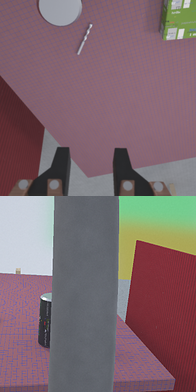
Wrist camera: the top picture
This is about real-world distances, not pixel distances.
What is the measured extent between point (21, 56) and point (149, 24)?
0.300 meters

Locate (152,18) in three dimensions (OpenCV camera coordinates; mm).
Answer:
(116, -167, 485)

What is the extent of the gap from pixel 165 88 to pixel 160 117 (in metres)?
0.129

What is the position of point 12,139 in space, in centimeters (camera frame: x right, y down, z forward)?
(-37.3, 18.1, 100.1)

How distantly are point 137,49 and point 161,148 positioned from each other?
473 millimetres

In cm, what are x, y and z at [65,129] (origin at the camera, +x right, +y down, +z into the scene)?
(-10.5, 10.4, 75.2)

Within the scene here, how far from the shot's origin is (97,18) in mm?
477

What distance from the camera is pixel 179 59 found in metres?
0.566

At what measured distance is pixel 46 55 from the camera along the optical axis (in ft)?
1.765

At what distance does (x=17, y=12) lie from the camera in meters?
0.460

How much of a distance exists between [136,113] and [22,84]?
1.131 ft

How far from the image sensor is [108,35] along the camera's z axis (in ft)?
1.665

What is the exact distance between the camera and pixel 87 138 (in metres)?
0.795

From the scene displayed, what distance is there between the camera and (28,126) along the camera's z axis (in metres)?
1.154

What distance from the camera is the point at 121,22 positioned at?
1.596 ft

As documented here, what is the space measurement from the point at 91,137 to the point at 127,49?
14.34 inches

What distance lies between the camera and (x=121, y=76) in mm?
597

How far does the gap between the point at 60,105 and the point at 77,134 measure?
0.158 m
